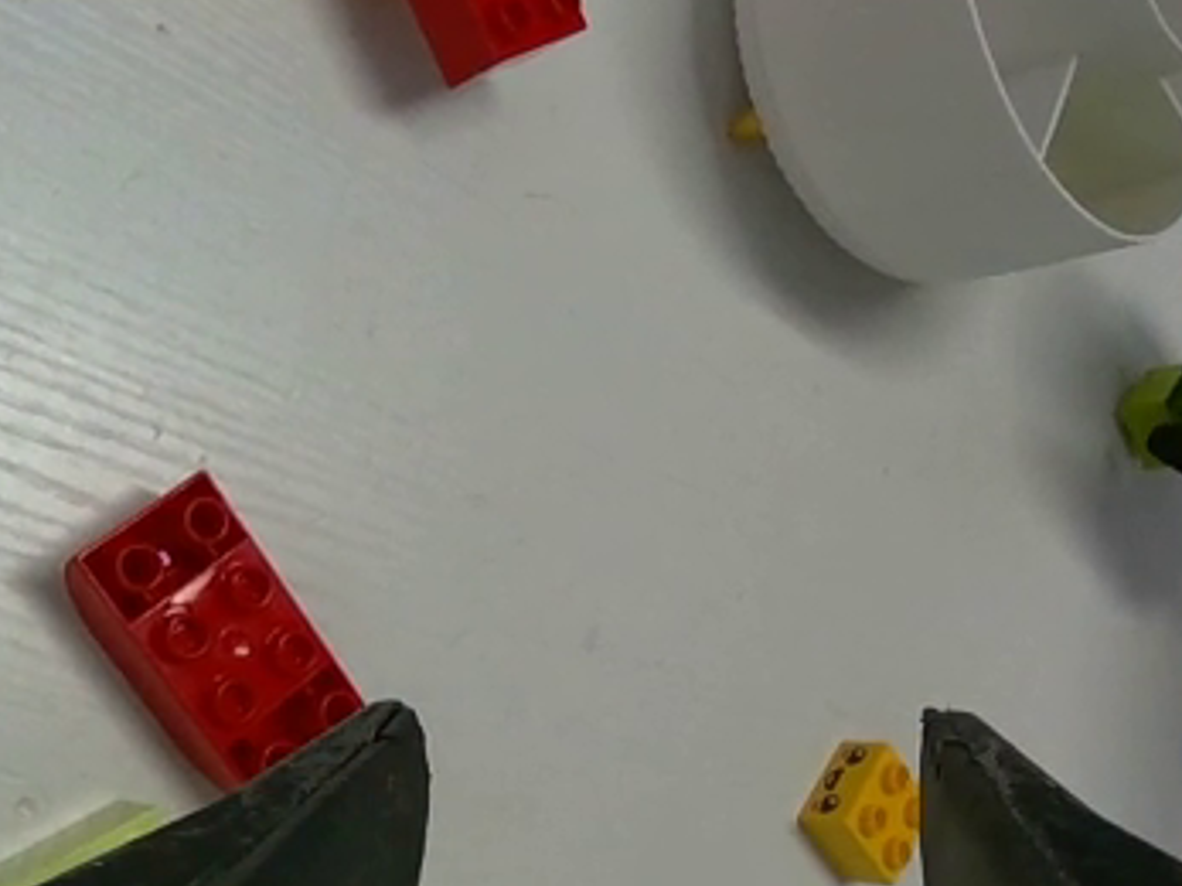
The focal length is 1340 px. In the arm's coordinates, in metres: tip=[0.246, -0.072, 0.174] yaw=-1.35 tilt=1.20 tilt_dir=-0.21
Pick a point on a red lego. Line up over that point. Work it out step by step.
Red lego: pixel (178, 594)
Spot straight below the gripper: (82, 743)
Gap right in the picture ≈ 0.008 m
Gap up in the picture ≈ 0.028 m
Picture right, in the arm's axes = (cos(yaw), sin(yaw)) = (cos(-1.35), sin(-1.35)) = (0.219, -0.976)
Picture up, in the arm's axes = (-sin(yaw), cos(yaw)) = (0.976, 0.219)
Move = gap right * picture right + gap up * picture up = 0.008 * (0.219, -0.976) + 0.028 * (0.976, 0.219) = (0.029, -0.002) m
Goal = tip + move = (0.246, -0.072) + (0.029, -0.002) = (0.275, -0.074) m
Distance to move = sqrt(0.029^2 + (-0.002)^2) = 0.029 m
Already lined up (within 0.02 m)? 0.029 >= 0.02, so no
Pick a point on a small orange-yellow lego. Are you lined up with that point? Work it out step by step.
Small orange-yellow lego: pixel (860, 816)
Spot straight below the gripper: (82, 743)
Gap right in the picture ≈ 0.219 m
Gap up in the picture ≈ -0.019 m
Picture right, in the arm's axes = (cos(yaw), sin(yaw)) = (cos(-1.35), sin(-1.35)) = (0.219, -0.976)
Picture up, in the arm's axes = (-sin(yaw), cos(yaw)) = (0.976, 0.219)
Move = gap right * picture right + gap up * picture up = 0.219 * (0.219, -0.976) + (-0.019) * (0.976, 0.219) = (0.029, -0.218) m
Goal = tip + move = (0.246, -0.072) + (0.029, -0.218) = (0.275, -0.290) m
Distance to move = sqrt(0.029^2 + (-0.218)^2) = 0.220 m
Lined up (within 0.02 m)? 0.220 >= 0.02, so no
